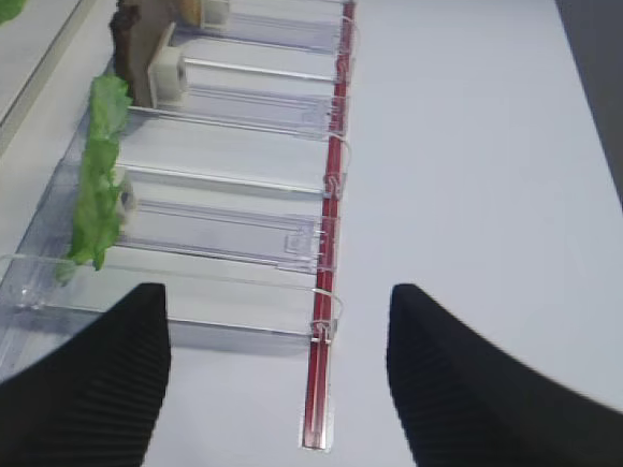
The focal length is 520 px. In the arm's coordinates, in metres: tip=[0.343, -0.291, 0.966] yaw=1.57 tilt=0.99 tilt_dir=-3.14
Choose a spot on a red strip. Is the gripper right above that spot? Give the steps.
Red strip: at (318, 363)
Where the gripper would land: (280, 450)
Gap right in the image ≈ 0.021 m
Gap up in the image ≈ 0.043 m
Image right, in the arm's axes = (cos(yaw), sin(yaw)) = (cos(1.57), sin(1.57)) = (0.001, 1.000)
Image up, in the arm's axes = (-sin(yaw), cos(yaw)) = (-1.000, 0.001)
Move = gap right · image right + gap up · image up = 0.021 · (0.001, 1.000) + 0.043 · (-1.000, 0.001) = (-0.043, 0.021) m
Goal = tip + move = (0.343, -0.291) + (-0.043, 0.021) = (0.300, -0.270) m
Length of the move = √((-0.043)² + 0.021²) = 0.048 m
Lined up (within 0.02 m)? 0.048 ≥ 0.02, so no
